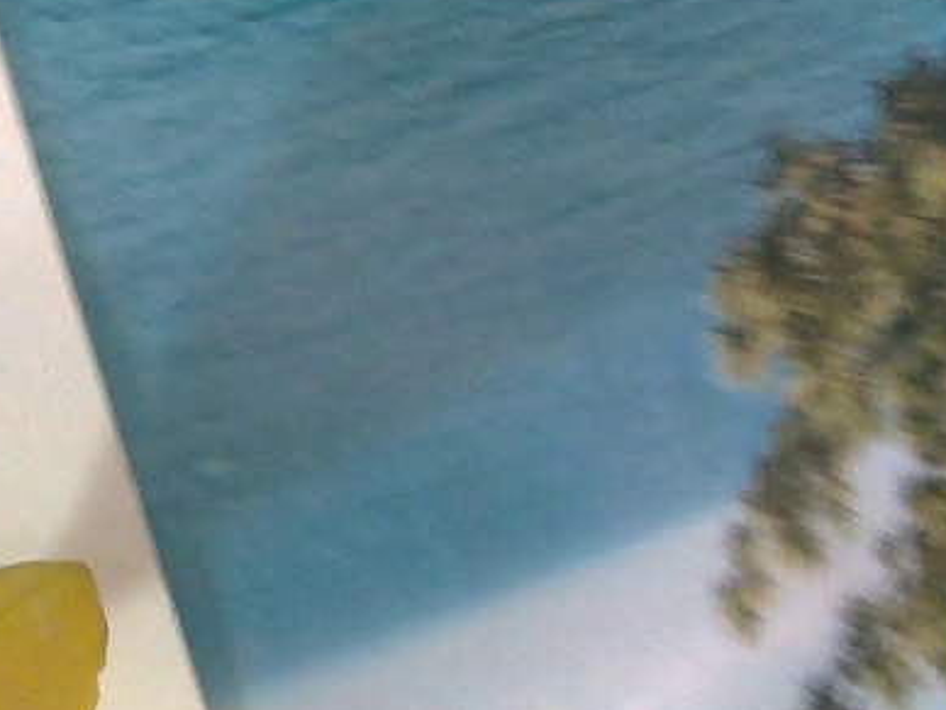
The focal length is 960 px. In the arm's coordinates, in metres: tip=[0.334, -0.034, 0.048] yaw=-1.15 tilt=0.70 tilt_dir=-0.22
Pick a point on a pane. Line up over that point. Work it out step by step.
Pane: pixel (418, 25)
Spot straight below the gripper: (427, 561)
Gap right in the picture ≈ -0.004 m
Gap up in the picture ≈ 0.067 m
Picture right, in the arm's axes = (cos(yaw), sin(yaw)) = (cos(-1.15), sin(-1.15)) = (0.408, -0.913)
Picture up, in the arm's axes = (-sin(yaw), cos(yaw)) = (0.913, 0.408)
Move = gap right × picture right + gap up × picture up = -0.004 × (0.408, -0.913) + 0.067 × (0.913, 0.408) = (0.060, 0.031) m
Goal = tip + move = (0.334, -0.034) + (0.060, 0.031) = (0.394, -0.003) m
Length of the move = √(0.060² + 0.031²) = 0.068 m
Lined up to begin with (within 0.02 m)? 0.068 ≥ 0.02, so no
